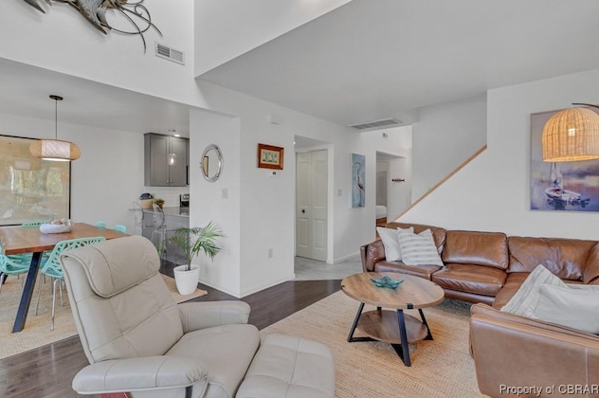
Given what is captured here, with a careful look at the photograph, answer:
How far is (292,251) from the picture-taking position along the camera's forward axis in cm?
437

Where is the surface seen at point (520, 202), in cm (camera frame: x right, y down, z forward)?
(269, 4, 345)

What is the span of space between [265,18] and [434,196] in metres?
3.19

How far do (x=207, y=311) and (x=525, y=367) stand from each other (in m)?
1.74

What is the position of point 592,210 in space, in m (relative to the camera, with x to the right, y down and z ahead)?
(3.16, 0.13, 3.06)

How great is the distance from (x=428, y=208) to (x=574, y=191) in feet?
5.06

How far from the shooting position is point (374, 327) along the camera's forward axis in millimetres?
2435

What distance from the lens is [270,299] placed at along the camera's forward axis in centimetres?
351

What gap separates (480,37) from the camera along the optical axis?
91.3 inches

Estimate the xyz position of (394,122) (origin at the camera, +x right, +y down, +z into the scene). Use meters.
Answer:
(1.69, -1.35, 5.03)

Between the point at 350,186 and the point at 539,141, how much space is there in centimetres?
292

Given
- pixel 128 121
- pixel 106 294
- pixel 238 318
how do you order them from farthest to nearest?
1. pixel 128 121
2. pixel 238 318
3. pixel 106 294

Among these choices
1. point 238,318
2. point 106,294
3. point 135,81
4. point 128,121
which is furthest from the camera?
point 128,121

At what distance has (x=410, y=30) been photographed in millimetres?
2204

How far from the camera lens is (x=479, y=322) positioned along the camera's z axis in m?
1.39

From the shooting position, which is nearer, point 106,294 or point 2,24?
point 106,294

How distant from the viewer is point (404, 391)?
187 cm

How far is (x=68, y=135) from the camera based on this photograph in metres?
4.97

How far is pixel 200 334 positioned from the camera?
5.63ft

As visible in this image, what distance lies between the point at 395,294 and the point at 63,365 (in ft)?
8.63

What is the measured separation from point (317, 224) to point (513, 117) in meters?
3.42

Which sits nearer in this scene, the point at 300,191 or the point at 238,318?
the point at 238,318

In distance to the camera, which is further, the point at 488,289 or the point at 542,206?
the point at 542,206
